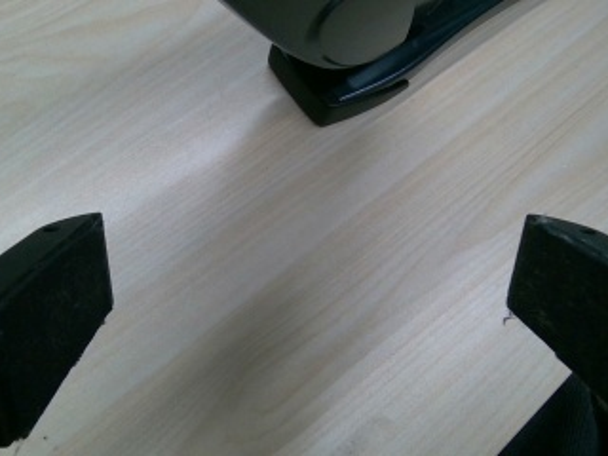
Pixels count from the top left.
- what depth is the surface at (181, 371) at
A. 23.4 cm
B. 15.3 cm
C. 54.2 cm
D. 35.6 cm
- B. 15.3 cm
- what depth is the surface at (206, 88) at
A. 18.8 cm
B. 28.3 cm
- A. 18.8 cm
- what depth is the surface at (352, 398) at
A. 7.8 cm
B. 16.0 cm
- B. 16.0 cm
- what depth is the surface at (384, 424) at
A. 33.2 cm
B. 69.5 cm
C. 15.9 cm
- C. 15.9 cm
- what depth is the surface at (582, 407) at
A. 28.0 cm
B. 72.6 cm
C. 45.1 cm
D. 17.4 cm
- D. 17.4 cm
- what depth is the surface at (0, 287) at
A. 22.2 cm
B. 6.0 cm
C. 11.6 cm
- B. 6.0 cm
